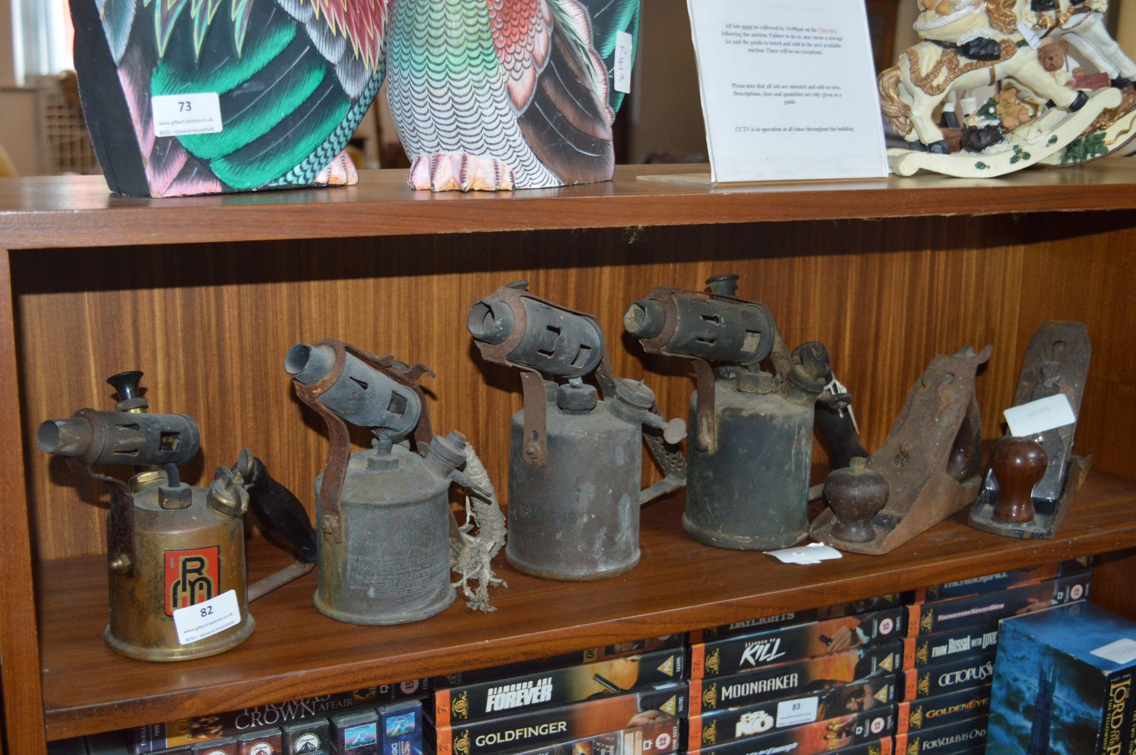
Figure out whether the cast iron plane body at <1045, 447> or the surface at <609, 22> is nearer the camera. -> Checking the surface at <609, 22> against the cast iron plane body at <1045, 447>, the one with less depth is the surface at <609, 22>.
Checking: how far is the white paper price tag at <806, 553> from my camera right now in feet? -> The white paper price tag at <806, 553> lies at roughly 4.2 feet from the camera.
What's the depth of the rusty blow lamp nozzle at <539, 335> in this frame in feet? -> The camera sees the rusty blow lamp nozzle at <539, 335> at a depth of 3.8 feet.
Which sits in front relative to the camera, the surface at <1046, 255> or the surface at <319, 645>? -> Between the surface at <319, 645> and the surface at <1046, 255>, the nearer to the camera turns out to be the surface at <319, 645>.
